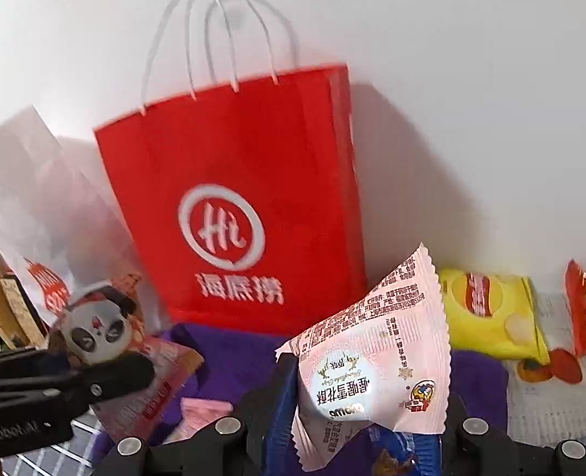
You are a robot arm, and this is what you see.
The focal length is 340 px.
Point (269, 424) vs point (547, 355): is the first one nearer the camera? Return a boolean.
True

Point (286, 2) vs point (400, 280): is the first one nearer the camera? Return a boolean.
False

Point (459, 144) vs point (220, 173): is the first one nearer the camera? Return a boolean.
False

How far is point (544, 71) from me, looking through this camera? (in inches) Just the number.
9.1

